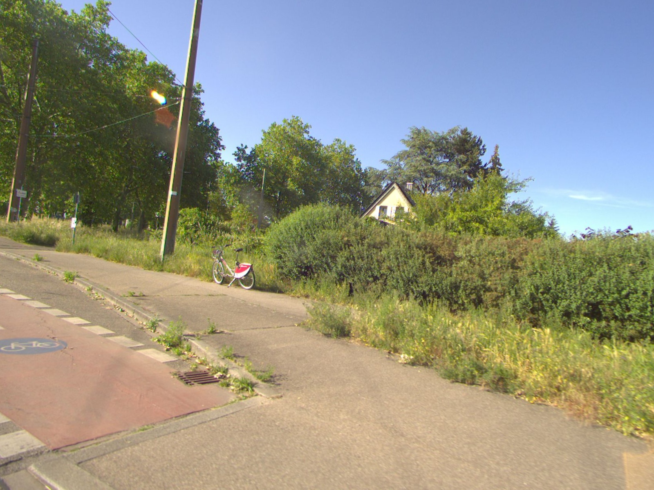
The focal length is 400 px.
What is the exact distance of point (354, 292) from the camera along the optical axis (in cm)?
956

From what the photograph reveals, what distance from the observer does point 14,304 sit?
697 centimetres

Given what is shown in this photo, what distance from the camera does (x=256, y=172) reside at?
173 ft

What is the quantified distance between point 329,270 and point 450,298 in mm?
3361

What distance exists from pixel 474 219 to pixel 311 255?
5.91m

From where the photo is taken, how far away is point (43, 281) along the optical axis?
390 inches

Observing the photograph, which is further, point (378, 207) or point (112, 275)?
point (378, 207)

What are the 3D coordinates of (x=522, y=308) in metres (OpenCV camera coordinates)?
(3.95, 1.23, 7.92)

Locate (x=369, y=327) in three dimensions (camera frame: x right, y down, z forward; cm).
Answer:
(70, 130, 651)

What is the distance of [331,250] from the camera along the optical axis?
419 inches

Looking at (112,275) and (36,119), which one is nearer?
(112,275)

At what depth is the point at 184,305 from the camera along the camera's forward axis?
26.5 feet

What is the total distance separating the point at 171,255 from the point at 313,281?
20.0ft

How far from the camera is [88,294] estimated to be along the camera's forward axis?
897 centimetres

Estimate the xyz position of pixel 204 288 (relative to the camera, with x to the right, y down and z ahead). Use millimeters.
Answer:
(-3145, 1090, 10531)

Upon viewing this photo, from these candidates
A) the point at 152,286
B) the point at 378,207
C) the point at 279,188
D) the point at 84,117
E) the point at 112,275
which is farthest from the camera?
the point at 279,188

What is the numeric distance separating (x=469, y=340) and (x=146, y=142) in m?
35.8

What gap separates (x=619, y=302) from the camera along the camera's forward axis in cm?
699

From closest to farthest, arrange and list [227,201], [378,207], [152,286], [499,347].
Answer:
[499,347], [152,286], [378,207], [227,201]

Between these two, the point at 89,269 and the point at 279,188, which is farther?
the point at 279,188

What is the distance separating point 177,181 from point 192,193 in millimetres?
31241

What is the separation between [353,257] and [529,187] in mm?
7032

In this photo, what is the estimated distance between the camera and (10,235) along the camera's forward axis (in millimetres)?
20582
